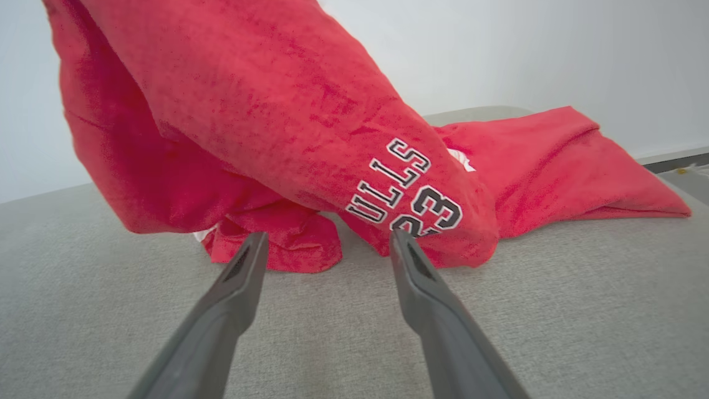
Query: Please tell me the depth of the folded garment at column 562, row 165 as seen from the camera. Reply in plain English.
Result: The camera is separated from the folded garment at column 562, row 165 by 25.6 cm.
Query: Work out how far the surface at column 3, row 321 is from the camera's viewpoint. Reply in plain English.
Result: The range from the camera to the surface at column 3, row 321 is 21.5 cm.
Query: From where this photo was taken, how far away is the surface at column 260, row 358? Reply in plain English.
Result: The surface at column 260, row 358 sits 17.9 cm from the camera.
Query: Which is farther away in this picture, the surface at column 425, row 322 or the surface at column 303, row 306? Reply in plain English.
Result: For the surface at column 425, row 322 versus the surface at column 303, row 306, the deeper object is the surface at column 303, row 306.
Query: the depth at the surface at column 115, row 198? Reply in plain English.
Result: Judging by eye, the surface at column 115, row 198 is 14.8 cm from the camera.
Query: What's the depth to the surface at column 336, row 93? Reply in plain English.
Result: In camera coordinates, the surface at column 336, row 93 has a depth of 14.1 cm.
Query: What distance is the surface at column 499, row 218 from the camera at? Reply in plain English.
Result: Seen from the camera, the surface at column 499, row 218 lies at a depth of 22.8 cm.
